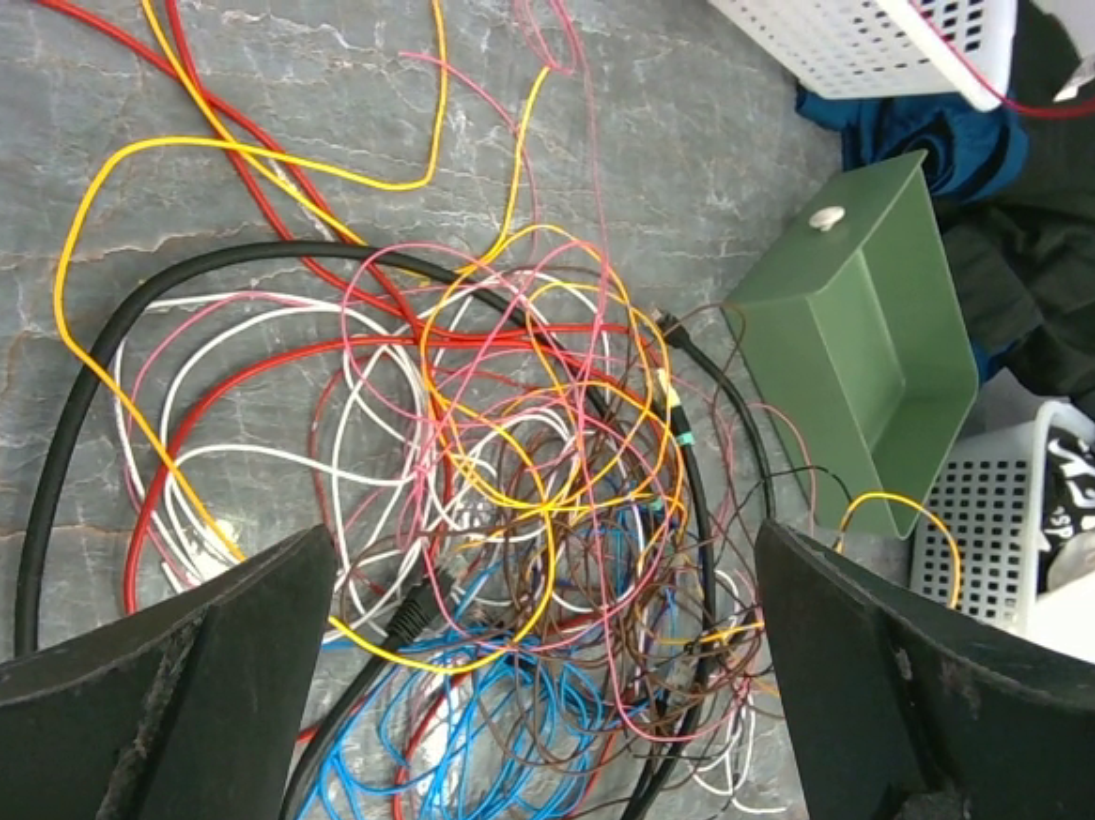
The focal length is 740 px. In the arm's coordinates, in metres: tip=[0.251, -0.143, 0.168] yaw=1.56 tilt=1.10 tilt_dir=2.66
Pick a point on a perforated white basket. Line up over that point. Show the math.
Perforated white basket: at (851, 47)
Where the gripper would land: (259, 519)
Error right in the image ≈ 0.300 m
Error up in the image ≈ 0.261 m
Image right, in the arm's axes = (cos(yaw), sin(yaw)) = (cos(1.56), sin(1.56)) = (0.011, 1.000)
Image up, in the arm's axes = (-sin(yaw), cos(yaw)) = (-1.000, 0.011)
Move = error right × image right + error up × image up = 0.300 × (0.011, 1.000) + 0.261 × (-1.000, 0.011) = (-0.258, 0.303) m
Target = tip + move = (0.251, -0.143) + (-0.258, 0.303) = (-0.007, 0.160) m
Distance to move = √((-0.258)² + 0.303²) = 0.398 m
Lined up before moving (within 0.02 m)? 0.398 ≥ 0.02, so no
